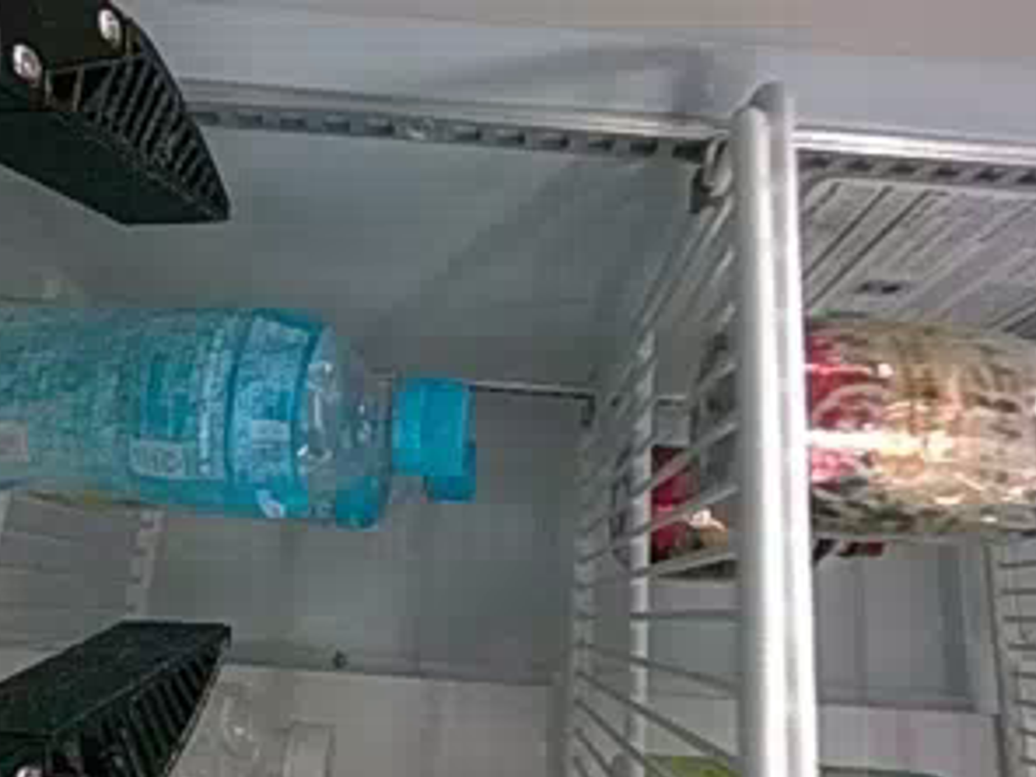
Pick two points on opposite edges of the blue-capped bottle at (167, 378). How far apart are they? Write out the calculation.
Actual size: about 5.7 cm
Opposite edges: (162, 501), (171, 309)
Size in pixels = sqrt((171 - 162)^2 + (501 - 309)^2) = 192 px
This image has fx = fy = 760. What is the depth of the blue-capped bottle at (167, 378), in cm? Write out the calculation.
Depth = focal length * actual size / size in pixels = 760 * 5.7 / 192 = 22.6 cm
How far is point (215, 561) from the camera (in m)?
0.51
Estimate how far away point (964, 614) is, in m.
0.52
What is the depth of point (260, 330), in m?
0.22
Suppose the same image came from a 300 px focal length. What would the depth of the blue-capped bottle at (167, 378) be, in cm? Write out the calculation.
Depth = focal length * actual size / size in pixels = 300 * 5.7 / 192 = 8.9 cm
